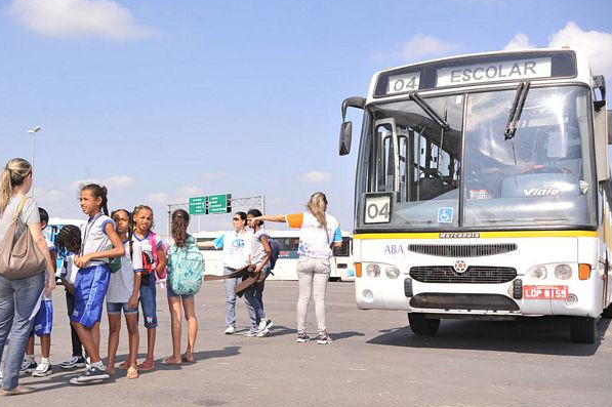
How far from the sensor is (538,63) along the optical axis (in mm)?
8932

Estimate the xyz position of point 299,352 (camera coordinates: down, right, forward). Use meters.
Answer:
(1.82, -0.08, 8.59)

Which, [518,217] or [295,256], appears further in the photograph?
[295,256]

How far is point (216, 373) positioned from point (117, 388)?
3.61ft

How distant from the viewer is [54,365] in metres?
7.43

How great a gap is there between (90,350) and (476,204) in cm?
478

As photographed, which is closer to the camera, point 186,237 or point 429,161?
point 186,237

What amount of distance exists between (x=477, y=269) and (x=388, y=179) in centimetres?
172

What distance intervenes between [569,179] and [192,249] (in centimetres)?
440

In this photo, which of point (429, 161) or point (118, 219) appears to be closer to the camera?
point (118, 219)

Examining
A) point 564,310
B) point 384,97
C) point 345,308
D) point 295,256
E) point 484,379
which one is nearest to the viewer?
point 484,379

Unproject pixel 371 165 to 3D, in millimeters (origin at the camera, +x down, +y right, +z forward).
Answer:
(-504, 873, 9460)

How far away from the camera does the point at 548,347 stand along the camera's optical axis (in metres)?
9.42

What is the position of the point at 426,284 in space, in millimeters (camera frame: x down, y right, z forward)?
(989, 1473, 8624)

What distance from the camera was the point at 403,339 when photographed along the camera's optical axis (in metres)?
10.1

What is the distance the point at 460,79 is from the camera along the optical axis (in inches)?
364

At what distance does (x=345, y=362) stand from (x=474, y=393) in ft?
6.36

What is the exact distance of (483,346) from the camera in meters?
9.55

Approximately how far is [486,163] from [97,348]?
198 inches

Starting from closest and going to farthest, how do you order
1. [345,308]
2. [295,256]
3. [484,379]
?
[484,379] → [345,308] → [295,256]

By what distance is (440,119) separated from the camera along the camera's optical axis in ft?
30.1

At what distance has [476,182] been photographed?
862cm

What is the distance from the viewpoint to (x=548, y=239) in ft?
26.5
